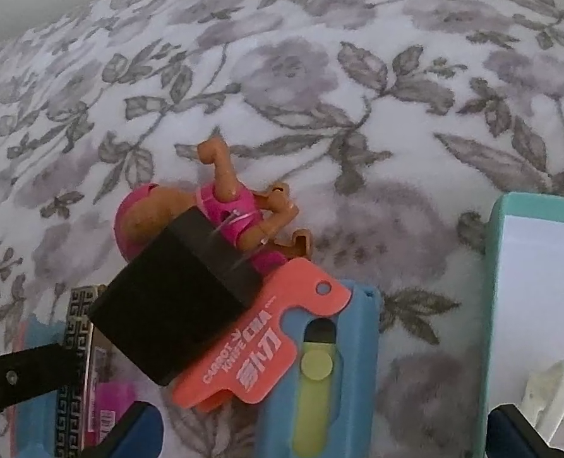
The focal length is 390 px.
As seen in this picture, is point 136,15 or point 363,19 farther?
point 136,15

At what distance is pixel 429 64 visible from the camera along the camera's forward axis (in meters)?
0.201

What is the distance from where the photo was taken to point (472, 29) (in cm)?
21.4

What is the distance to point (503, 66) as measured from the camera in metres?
0.191

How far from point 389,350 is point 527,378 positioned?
0.053 metres

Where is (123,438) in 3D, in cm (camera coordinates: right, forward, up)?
(-4.1, 8.0, -5.0)

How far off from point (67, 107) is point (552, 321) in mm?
353

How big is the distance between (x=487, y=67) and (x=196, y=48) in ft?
0.654

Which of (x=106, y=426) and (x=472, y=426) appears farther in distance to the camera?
(x=106, y=426)

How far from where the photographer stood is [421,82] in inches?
7.64

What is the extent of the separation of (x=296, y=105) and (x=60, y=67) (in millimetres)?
293

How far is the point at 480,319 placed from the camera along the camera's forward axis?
0.421 feet

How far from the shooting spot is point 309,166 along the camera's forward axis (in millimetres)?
179

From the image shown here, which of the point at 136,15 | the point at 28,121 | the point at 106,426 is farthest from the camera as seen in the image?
the point at 136,15

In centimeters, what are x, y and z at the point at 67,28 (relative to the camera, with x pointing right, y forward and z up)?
(-28.1, 40.5, 27.2)

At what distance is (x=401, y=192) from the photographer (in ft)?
0.530

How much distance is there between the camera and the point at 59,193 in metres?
0.223

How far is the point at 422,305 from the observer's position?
13.7cm

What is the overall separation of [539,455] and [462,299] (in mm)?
76

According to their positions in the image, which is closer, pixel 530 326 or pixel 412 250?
pixel 530 326

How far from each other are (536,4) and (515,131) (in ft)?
0.550

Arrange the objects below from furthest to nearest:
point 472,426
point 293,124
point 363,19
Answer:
1. point 363,19
2. point 293,124
3. point 472,426

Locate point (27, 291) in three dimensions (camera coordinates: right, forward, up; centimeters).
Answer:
(-15.1, 19.2, -3.0)
